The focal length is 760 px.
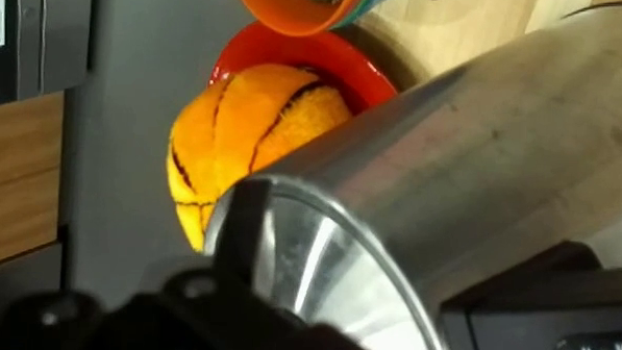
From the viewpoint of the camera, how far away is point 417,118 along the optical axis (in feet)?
0.832

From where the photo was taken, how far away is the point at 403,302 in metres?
0.205

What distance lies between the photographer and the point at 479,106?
256 mm

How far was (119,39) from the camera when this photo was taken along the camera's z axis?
3.162 metres

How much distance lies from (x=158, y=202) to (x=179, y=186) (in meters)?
2.742

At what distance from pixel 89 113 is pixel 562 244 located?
11.639 feet

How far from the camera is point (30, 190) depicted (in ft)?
12.335

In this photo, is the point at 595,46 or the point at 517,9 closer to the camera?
the point at 595,46

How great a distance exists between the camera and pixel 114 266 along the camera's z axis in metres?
3.738

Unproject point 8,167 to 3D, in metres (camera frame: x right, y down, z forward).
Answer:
(-1.385, -0.040, 3.585)

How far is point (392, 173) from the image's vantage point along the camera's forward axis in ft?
0.741

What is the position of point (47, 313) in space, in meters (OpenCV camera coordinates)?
(-0.037, 0.019, 0.110)

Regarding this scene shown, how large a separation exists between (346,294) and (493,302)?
0.044 metres

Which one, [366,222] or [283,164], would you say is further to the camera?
[283,164]

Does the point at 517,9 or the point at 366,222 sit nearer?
the point at 366,222

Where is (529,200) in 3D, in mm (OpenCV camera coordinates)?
(66, 8, 227)

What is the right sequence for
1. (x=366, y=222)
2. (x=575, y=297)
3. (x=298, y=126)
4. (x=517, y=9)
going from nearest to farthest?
(x=575, y=297)
(x=366, y=222)
(x=517, y=9)
(x=298, y=126)

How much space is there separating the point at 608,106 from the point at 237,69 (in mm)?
350

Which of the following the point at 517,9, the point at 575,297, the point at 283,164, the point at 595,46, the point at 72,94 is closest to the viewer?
the point at 575,297

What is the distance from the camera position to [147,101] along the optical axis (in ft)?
10.144

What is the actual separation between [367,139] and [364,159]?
0.015 meters

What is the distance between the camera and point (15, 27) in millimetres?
3146

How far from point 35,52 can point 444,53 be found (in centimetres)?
311.8
